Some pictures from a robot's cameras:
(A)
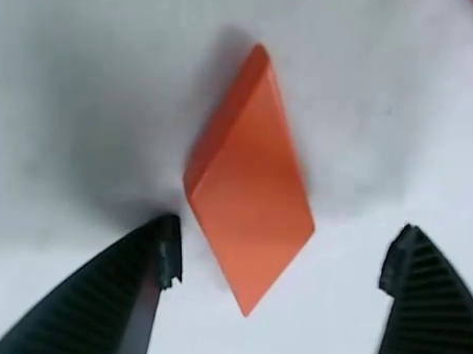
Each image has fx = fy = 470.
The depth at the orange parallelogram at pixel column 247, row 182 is 121 millimeters.
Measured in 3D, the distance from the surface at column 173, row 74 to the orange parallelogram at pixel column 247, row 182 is 33 millimeters.
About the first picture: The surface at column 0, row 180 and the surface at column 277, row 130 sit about 68 millimeters from each other.
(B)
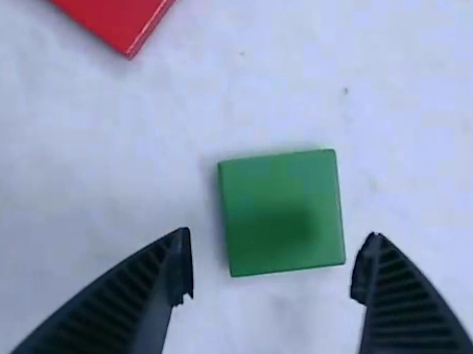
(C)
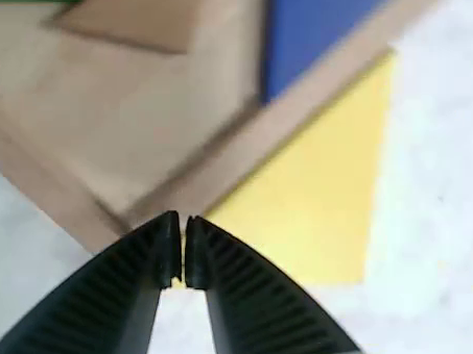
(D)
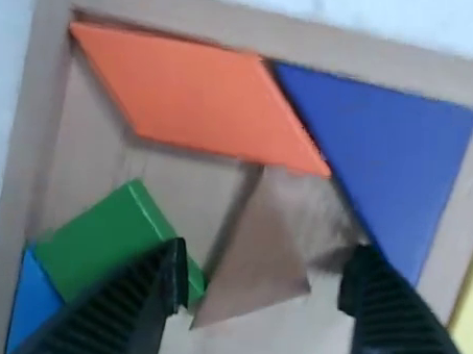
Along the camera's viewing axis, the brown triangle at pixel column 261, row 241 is 125 millimeters out.
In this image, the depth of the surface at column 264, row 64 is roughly 115 millimeters.
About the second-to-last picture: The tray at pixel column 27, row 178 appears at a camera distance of 131 millimeters.
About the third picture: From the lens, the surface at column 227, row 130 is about 132 millimeters away.
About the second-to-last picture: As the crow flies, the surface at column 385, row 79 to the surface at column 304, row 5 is 30 millimeters.
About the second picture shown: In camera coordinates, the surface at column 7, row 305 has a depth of 149 millimeters.
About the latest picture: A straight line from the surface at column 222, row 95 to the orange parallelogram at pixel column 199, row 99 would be 6 millimeters long.
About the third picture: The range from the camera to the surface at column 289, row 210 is 137 millimeters.
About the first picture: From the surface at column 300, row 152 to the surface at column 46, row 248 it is 73 millimeters.
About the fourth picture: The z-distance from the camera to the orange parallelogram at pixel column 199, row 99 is 117 millimeters.
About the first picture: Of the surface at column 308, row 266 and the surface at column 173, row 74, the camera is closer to the surface at column 173, row 74.
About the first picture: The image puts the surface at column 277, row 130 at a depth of 115 millimeters.
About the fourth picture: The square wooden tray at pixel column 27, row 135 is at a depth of 127 millimeters.
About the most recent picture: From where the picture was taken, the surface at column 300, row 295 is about 128 millimeters away.
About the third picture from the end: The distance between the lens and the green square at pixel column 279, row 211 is 140 millimeters.
